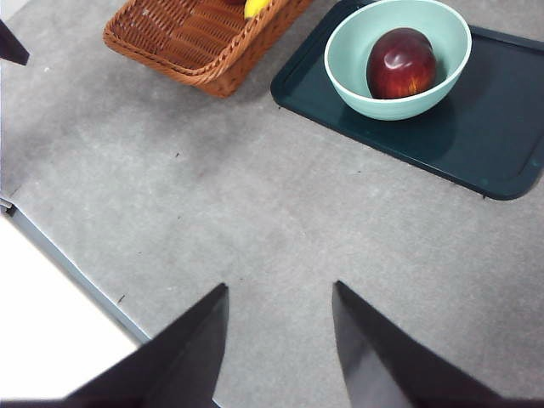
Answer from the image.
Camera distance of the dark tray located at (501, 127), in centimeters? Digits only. 33.0
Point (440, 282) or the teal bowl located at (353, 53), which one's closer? point (440, 282)
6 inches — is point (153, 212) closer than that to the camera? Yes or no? no
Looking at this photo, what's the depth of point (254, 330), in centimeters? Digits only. 31.3
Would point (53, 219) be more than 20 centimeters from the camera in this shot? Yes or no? yes
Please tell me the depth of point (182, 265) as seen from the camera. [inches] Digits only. 14.0
